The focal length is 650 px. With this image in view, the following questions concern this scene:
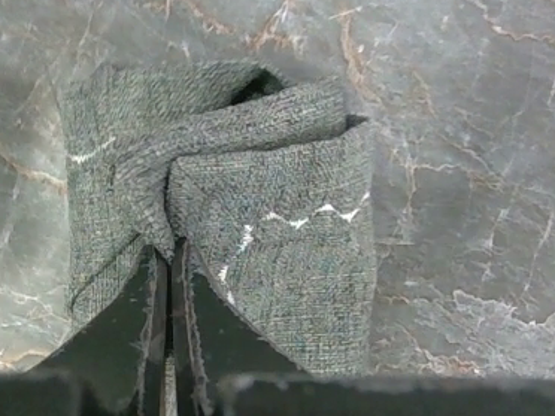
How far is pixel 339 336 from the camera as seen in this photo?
0.198 metres

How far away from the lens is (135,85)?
169 mm

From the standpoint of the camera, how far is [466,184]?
0.701 feet

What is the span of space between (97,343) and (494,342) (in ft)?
0.532

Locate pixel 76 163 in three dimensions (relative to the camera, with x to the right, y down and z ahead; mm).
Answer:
(-57, -13, 177)

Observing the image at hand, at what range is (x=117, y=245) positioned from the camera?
176 mm

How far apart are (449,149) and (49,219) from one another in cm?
12.8

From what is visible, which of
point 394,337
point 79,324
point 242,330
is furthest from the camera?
point 394,337

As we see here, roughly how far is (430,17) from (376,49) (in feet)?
0.065

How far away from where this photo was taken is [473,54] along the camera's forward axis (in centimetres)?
21.2

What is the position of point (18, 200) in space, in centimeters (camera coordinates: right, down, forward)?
(-8.1, -0.2, 19.3)

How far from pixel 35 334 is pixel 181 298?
110 mm

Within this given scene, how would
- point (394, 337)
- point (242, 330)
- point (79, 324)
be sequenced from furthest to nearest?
point (394, 337) → point (79, 324) → point (242, 330)

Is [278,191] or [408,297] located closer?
[278,191]

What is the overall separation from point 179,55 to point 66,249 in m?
0.071

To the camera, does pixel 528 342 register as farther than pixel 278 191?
Yes

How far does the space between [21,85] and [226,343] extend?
5.46 inches

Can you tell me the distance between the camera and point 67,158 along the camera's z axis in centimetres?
17.9

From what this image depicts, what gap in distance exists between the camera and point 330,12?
205mm

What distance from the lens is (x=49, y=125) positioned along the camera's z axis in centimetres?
19.4

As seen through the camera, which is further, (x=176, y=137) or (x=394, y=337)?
(x=394, y=337)

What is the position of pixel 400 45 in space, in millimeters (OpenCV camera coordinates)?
(38, -51, 209)

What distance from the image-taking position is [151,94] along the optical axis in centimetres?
16.9
